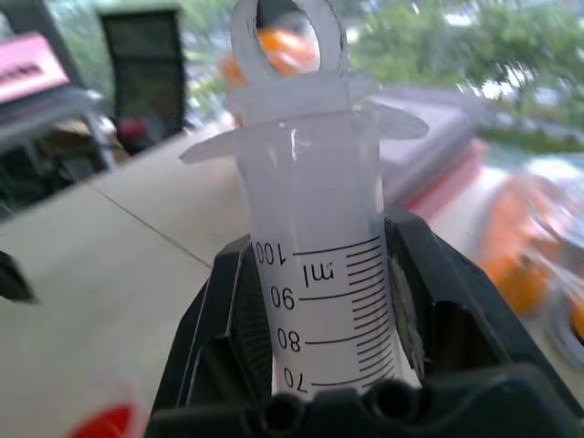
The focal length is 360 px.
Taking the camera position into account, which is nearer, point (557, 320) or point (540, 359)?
point (540, 359)

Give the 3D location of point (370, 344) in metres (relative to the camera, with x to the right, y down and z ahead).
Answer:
(0.020, 0.029, 0.084)

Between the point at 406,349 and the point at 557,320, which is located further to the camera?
the point at 557,320

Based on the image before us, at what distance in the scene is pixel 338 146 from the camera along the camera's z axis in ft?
0.250

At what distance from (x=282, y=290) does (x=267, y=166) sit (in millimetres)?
28

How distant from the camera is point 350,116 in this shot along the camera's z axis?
0.076 metres

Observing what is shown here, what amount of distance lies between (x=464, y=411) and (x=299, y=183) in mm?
49

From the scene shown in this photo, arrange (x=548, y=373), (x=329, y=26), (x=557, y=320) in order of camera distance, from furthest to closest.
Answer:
1. (x=557, y=320)
2. (x=329, y=26)
3. (x=548, y=373)

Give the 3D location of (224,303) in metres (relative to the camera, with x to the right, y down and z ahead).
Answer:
(-0.012, 0.017, 0.070)

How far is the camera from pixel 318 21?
0.079 m

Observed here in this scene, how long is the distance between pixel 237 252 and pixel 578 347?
0.968 ft

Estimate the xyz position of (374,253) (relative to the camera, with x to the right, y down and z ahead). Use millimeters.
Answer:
(20, 8, 82)

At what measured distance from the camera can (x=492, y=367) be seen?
6.0 centimetres

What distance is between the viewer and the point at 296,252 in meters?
0.079

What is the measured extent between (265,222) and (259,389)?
0.114 feet

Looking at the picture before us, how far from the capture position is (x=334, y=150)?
0.076m

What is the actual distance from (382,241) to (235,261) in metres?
0.034

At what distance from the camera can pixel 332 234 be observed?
0.255ft

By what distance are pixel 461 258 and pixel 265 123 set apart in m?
0.050

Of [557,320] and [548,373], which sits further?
[557,320]

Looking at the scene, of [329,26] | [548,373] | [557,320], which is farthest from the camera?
[557,320]

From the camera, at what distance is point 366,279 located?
81mm

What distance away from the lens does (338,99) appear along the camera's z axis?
78mm
